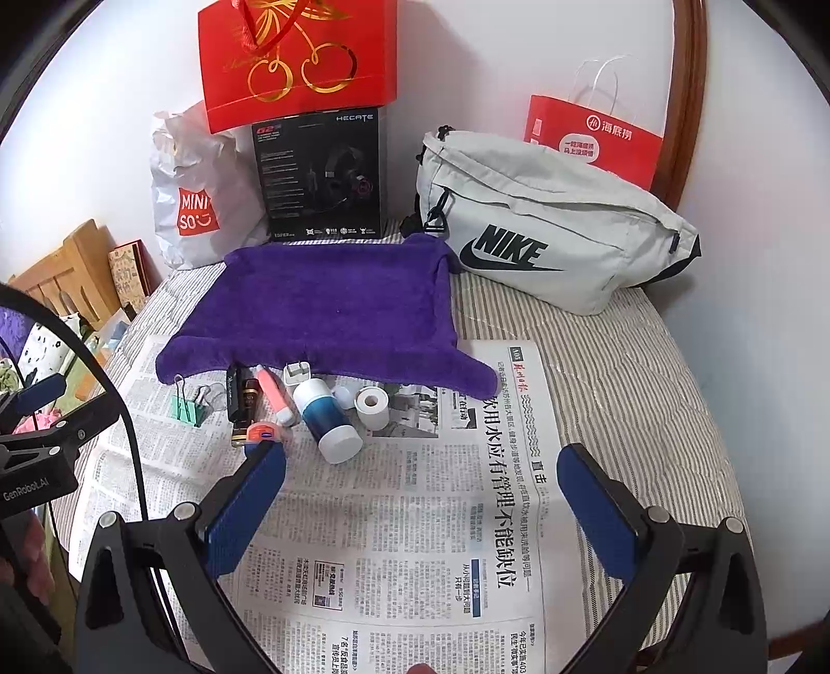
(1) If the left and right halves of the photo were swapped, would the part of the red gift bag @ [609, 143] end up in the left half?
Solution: Yes
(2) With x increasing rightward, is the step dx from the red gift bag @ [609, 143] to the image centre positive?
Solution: No
